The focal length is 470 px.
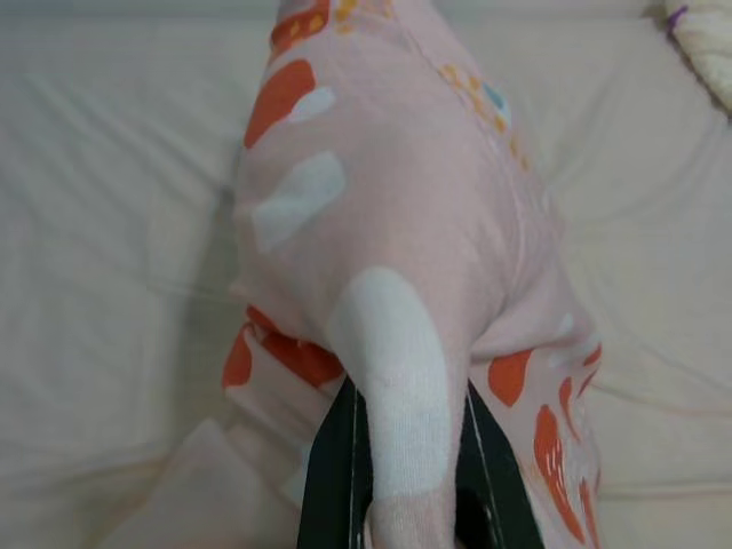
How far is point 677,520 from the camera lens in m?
0.408

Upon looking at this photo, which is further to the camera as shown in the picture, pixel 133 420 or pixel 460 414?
pixel 133 420

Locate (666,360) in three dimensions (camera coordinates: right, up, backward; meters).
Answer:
(0.319, -0.091, -0.498)

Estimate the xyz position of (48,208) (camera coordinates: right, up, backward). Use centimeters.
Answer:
(-36.5, 7.6, -53.2)

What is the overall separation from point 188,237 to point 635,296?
0.520m

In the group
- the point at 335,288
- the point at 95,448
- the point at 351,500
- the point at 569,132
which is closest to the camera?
the point at 351,500

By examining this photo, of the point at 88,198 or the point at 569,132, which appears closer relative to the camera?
the point at 88,198

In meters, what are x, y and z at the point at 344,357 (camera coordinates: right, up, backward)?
(-0.004, -0.013, -0.076)

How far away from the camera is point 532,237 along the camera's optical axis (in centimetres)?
14.3

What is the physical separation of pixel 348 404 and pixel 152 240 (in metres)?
0.512

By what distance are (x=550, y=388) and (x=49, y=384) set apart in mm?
444

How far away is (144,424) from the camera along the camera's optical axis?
417mm

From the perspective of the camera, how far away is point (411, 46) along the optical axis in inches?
7.39

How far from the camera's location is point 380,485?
65 mm

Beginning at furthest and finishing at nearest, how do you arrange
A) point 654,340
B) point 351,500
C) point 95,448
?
point 654,340
point 95,448
point 351,500

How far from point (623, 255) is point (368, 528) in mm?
606

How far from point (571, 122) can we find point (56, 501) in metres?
0.776

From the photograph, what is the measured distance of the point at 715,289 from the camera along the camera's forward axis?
55.9 centimetres

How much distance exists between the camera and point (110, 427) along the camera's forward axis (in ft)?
1.355

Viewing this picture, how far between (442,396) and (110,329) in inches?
18.69

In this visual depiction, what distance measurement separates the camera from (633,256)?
1.894ft

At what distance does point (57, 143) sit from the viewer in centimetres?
58.7

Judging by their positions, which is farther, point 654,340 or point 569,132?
point 569,132
